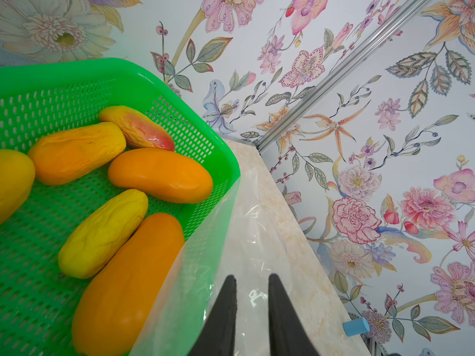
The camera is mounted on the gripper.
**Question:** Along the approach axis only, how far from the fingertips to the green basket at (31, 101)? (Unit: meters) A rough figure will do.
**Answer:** About 0.15 meters.

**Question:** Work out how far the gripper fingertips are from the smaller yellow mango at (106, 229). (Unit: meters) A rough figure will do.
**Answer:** About 0.19 meters.

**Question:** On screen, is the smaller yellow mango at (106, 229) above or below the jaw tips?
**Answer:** Above.

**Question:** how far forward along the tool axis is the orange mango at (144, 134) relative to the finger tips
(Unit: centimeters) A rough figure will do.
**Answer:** About 25 centimeters.

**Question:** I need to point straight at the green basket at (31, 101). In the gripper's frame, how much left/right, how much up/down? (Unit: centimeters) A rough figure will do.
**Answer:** Left: 22 centimeters, up: 6 centimeters.

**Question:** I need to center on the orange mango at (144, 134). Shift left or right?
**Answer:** Left.

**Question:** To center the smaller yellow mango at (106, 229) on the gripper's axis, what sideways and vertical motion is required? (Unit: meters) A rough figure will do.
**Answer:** Left: 0.15 meters, down: 0.05 meters.

